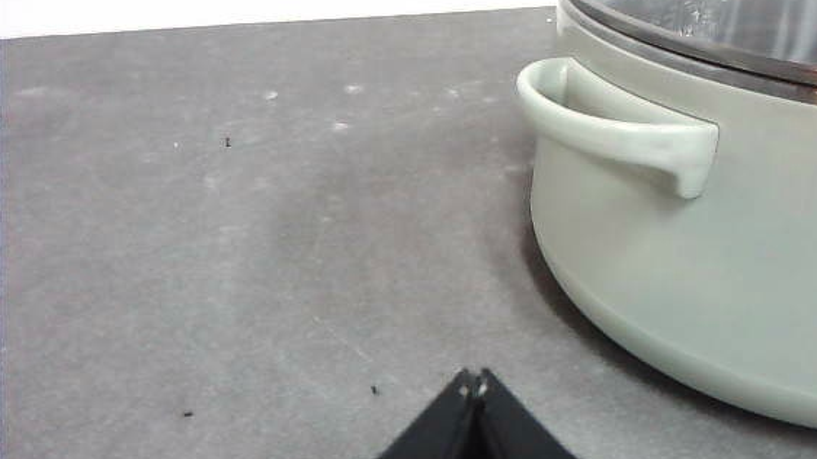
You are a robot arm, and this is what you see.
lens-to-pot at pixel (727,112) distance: 7 in
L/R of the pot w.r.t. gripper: right
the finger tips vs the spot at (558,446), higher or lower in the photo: higher
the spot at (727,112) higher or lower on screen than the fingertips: higher
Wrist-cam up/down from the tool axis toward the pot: up
